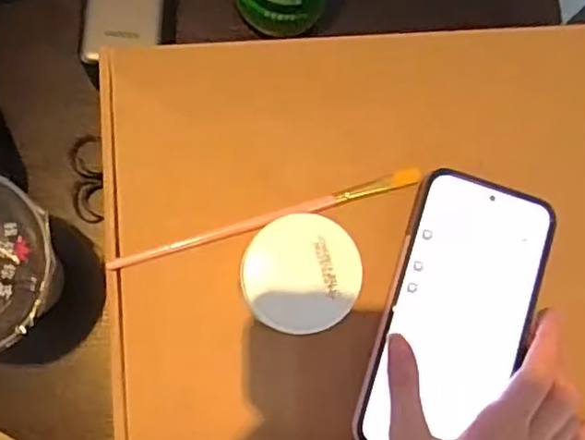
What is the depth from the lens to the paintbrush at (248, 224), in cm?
36.0
